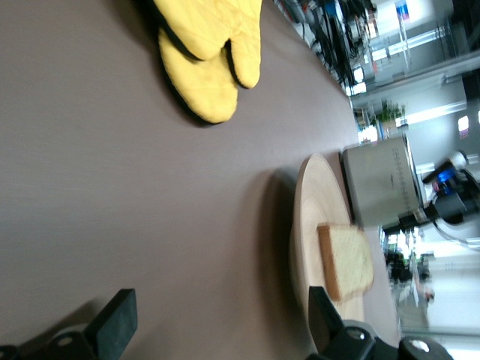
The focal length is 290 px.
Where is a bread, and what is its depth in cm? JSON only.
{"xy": [343, 243], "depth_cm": 40.7}
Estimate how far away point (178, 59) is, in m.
0.210
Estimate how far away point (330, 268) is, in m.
0.365
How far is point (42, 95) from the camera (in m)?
0.136
